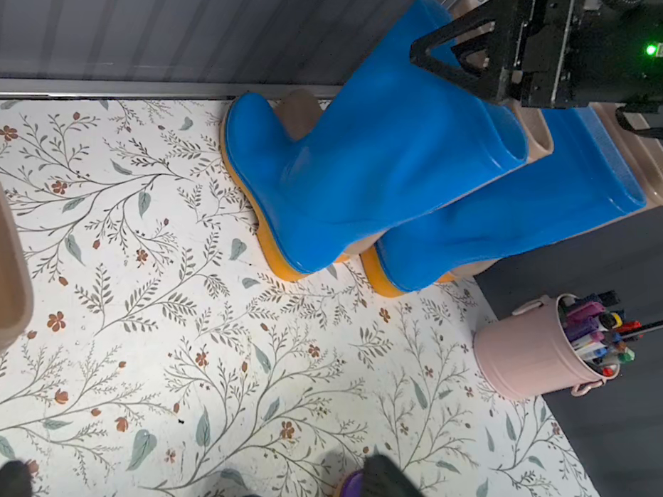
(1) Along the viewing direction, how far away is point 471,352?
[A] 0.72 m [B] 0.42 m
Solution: A
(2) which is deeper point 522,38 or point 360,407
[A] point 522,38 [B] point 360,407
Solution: B
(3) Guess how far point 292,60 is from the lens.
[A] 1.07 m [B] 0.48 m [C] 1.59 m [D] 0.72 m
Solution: D
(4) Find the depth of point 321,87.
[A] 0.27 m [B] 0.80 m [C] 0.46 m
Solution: B
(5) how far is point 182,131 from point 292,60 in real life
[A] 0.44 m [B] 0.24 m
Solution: B
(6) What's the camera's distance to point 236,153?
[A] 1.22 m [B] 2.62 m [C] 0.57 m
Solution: C
